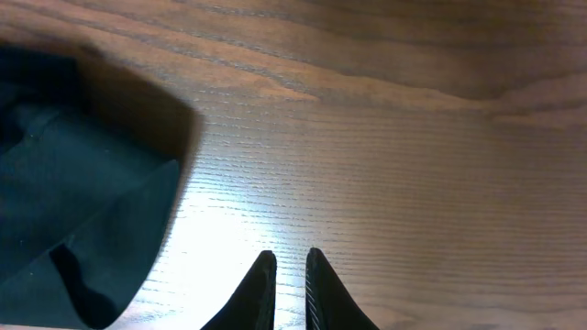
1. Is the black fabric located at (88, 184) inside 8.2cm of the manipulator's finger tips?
No
